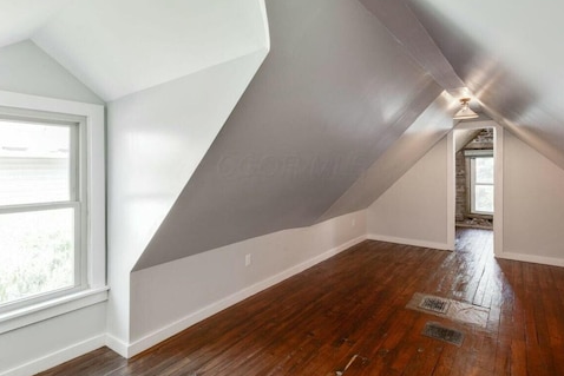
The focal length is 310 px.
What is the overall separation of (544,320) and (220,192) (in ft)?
10.4

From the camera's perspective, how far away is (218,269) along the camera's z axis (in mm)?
3204

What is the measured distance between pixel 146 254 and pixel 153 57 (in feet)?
4.70

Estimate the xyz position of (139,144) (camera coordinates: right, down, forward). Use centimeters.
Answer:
(-103, -33, 228)

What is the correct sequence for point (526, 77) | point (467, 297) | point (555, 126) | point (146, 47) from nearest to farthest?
point (526, 77) < point (146, 47) < point (555, 126) < point (467, 297)

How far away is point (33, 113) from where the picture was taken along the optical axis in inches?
86.6

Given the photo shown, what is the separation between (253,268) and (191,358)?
1.25 meters

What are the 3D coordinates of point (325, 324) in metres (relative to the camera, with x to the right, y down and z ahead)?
(0.40, 1.23, 2.91)

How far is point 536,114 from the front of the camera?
2183 mm

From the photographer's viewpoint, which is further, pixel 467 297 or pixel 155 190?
pixel 467 297

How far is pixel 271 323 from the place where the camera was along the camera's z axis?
9.73ft

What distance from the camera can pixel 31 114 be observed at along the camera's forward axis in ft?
7.18

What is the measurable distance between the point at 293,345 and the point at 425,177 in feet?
13.1

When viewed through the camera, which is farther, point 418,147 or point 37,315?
point 418,147

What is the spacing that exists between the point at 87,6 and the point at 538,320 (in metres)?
4.22

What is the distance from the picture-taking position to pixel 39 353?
234 cm

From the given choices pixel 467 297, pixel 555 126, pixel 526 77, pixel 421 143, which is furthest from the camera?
pixel 421 143

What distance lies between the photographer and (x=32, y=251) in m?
2.35

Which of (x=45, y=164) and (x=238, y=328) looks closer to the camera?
(x=45, y=164)

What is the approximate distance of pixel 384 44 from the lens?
1.93m

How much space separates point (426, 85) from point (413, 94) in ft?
0.50

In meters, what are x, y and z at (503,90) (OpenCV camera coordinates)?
(1.61, -0.72, 2.14)

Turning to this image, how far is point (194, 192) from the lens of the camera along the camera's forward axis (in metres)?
2.14
